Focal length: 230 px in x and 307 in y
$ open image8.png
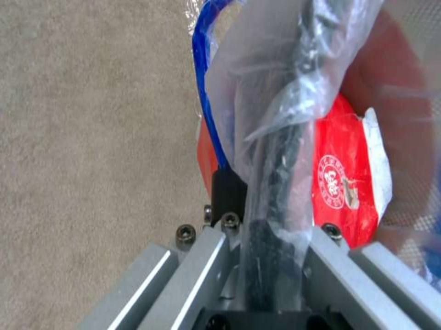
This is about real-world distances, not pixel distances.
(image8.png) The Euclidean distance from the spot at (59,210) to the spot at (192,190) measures 24cm.
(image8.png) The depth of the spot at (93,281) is 40cm.
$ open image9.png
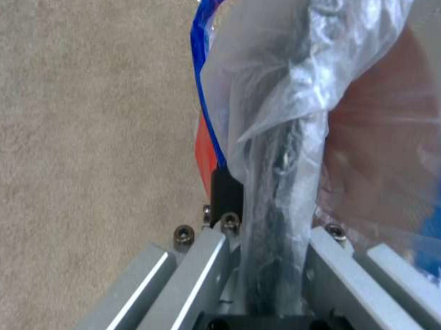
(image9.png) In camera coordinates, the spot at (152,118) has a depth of 42cm.
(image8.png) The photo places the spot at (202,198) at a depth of 46cm.
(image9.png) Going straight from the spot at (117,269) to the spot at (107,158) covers 15cm.
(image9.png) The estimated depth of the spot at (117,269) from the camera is 40cm.
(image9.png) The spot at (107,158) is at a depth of 40cm.
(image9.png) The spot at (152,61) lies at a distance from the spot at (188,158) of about 15cm.
